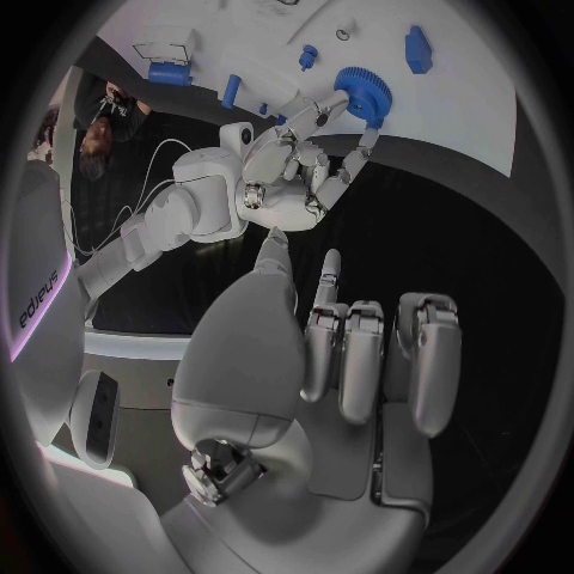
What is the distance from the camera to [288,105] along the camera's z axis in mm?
215

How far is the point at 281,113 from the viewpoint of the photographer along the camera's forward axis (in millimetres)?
250

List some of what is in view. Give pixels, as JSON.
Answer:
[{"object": "small blue block", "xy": [417, 49]}]
